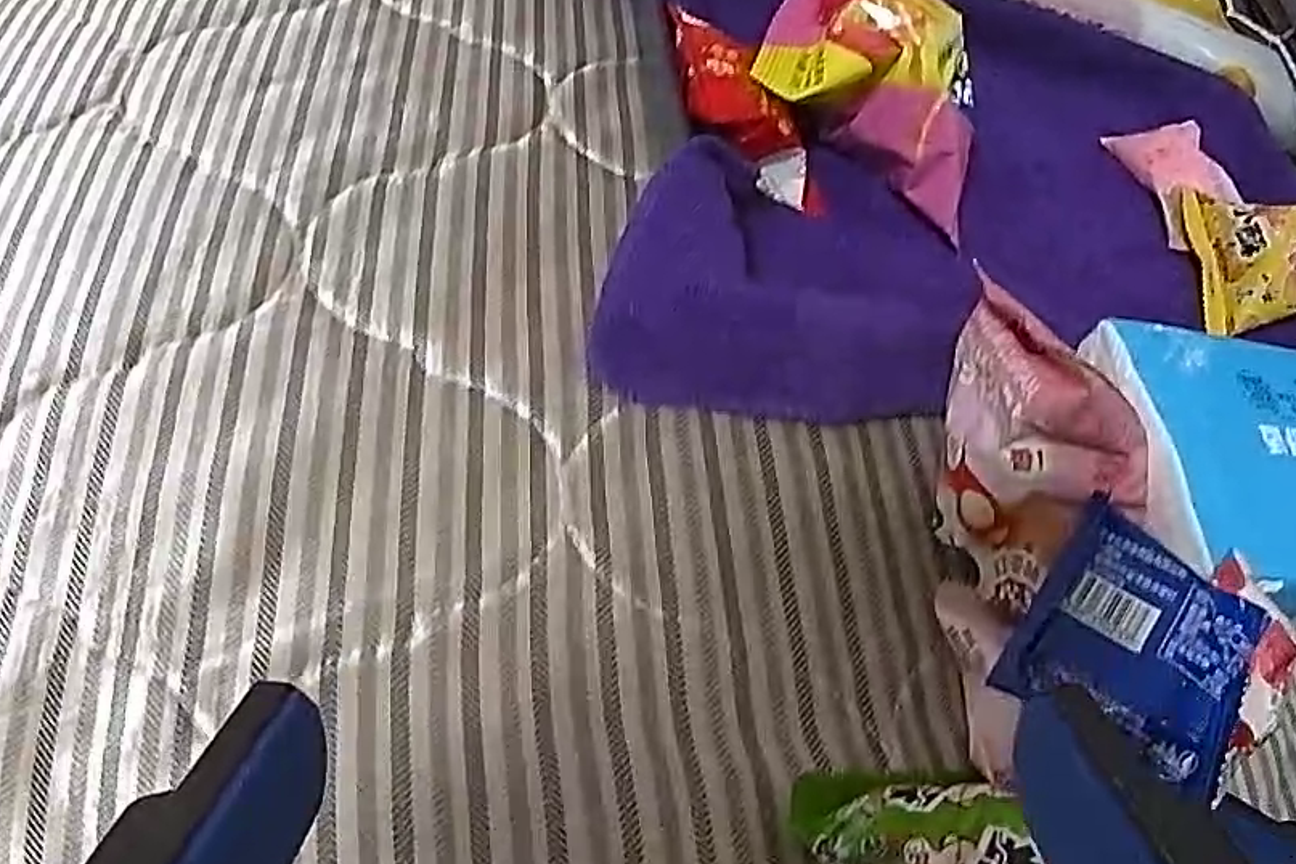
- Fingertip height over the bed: 8.8cm
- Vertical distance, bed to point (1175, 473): 5.6cm
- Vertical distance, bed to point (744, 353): 2.1cm
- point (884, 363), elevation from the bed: 2.7cm
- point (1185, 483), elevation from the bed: 5.7cm
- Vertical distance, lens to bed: 21.1cm
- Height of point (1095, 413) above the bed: 6.9cm
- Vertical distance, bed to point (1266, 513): 5.9cm
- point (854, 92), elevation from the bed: 4.2cm
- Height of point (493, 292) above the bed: 0.0cm
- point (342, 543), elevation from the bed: 0.0cm
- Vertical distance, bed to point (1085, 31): 3.5cm
